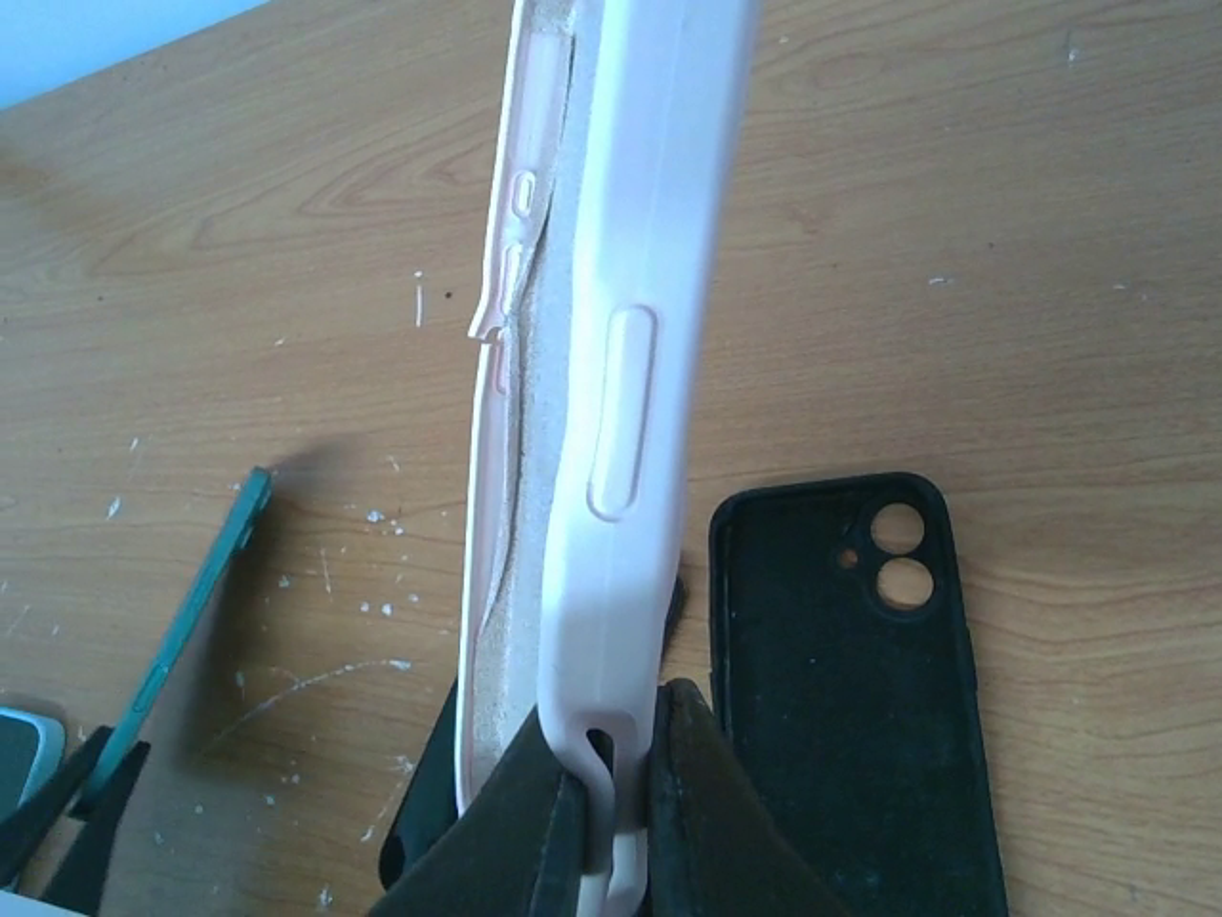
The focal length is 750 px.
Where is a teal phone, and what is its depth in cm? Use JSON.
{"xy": [256, 491], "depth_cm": 35.0}
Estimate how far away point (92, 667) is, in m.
0.380
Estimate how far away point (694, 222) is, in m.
0.064
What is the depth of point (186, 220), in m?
0.484
